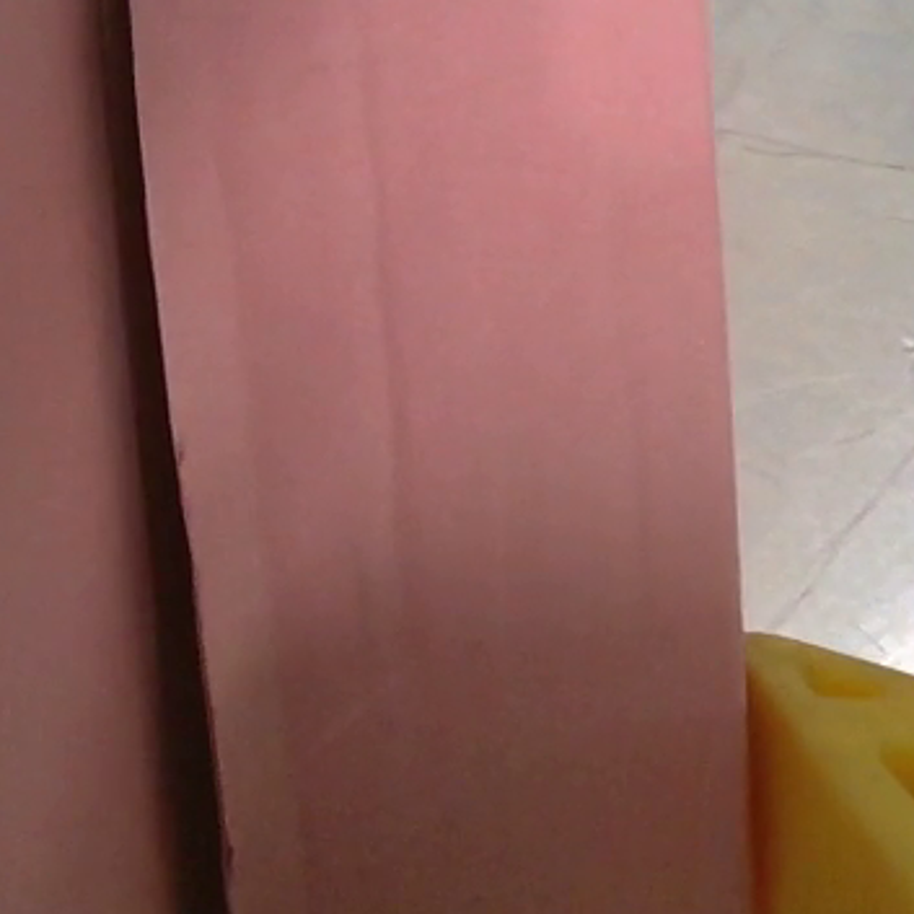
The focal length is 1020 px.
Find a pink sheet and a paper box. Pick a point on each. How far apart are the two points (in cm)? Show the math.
Pink sheet: pixel (423, 24), depth ≈ 6.7 cm
Paper box: pixel (343, 304), depth ≈ 6.8 cm
Offset in the image plane ≈ 1.9 cm
Depth offset = 6.8 − 6.7 = 0.1 cm
Distance = √(offset in the image plane² + depth offset²) = √(1.9² + 0.1²) = 1.9 cm
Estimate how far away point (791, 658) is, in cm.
8.3
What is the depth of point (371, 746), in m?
0.07
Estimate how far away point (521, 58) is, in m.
0.07
